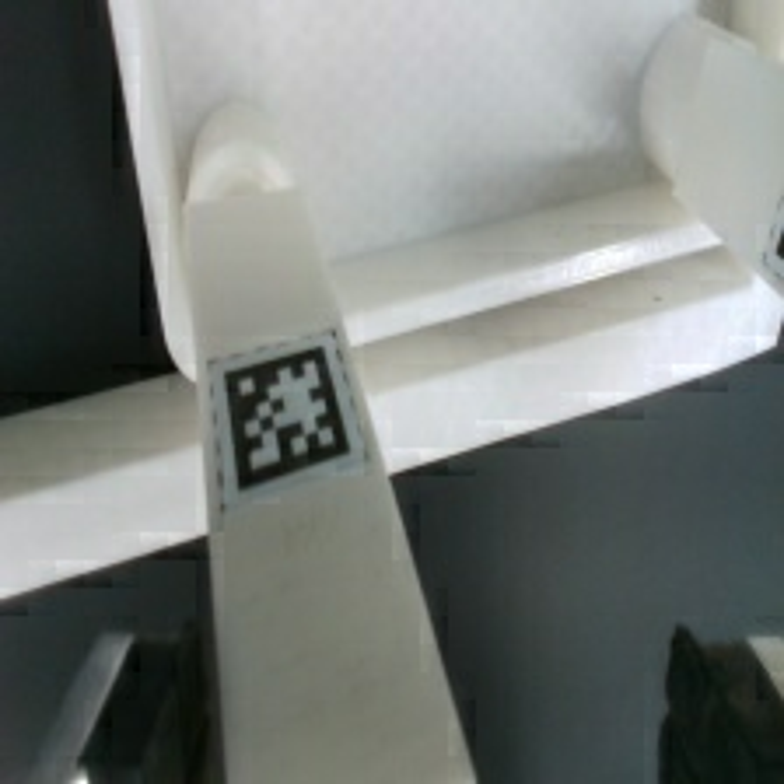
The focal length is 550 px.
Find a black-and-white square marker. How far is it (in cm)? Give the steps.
Location: (285, 414)
Edges: (219, 435), (351, 401)
Apparent size = √((351 − 219)² + (435 − 401)²) = 136 px
Physical size ≈ 2.5 cm
Distance from the camera = focal length × physical size ÷ apparent size = 550 × 2.5 ÷ 136 = 10.1 cm
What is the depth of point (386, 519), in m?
0.093
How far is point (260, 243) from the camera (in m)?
0.135
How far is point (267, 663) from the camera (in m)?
0.080
